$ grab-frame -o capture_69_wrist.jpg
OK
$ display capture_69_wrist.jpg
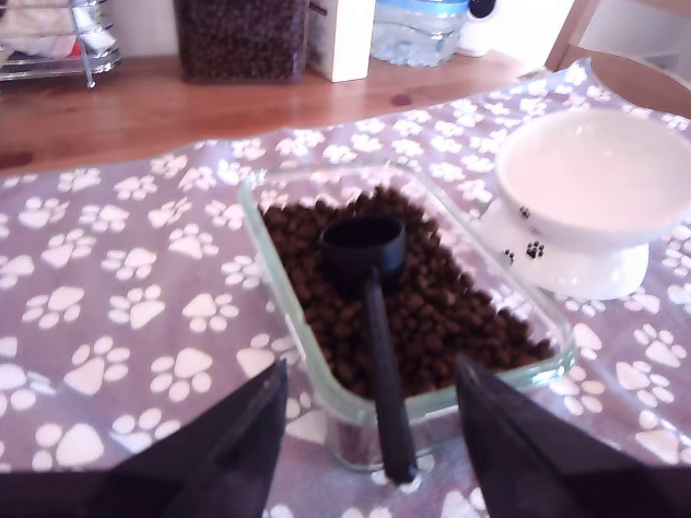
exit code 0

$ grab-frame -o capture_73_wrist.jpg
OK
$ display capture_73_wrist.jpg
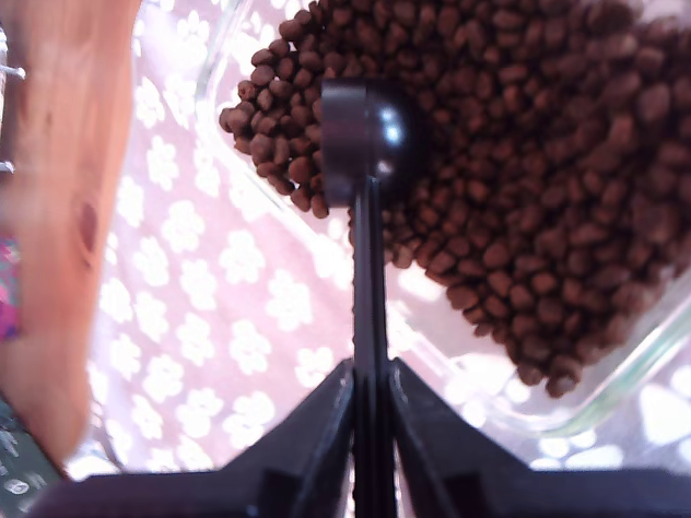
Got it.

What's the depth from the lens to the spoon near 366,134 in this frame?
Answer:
15.3 cm.
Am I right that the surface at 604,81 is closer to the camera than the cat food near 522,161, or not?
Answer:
Yes.
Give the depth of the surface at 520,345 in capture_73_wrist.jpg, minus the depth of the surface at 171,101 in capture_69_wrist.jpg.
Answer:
-37.5 cm.
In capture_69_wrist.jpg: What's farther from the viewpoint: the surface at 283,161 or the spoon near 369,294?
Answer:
The surface at 283,161.
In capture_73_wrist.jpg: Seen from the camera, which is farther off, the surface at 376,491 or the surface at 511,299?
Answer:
The surface at 511,299.
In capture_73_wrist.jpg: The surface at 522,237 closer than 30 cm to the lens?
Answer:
Yes.
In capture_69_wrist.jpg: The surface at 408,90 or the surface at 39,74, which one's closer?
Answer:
The surface at 39,74.
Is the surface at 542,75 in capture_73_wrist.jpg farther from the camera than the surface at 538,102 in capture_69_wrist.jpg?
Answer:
No.
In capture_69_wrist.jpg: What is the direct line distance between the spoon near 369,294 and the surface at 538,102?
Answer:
50.7 cm.
